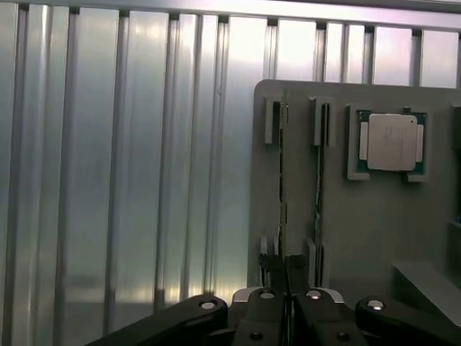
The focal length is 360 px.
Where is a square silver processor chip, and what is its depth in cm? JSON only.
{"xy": [391, 148], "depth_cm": 26.9}
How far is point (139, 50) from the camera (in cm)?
28.4
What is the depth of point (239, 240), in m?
0.284
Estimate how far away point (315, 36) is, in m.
0.290
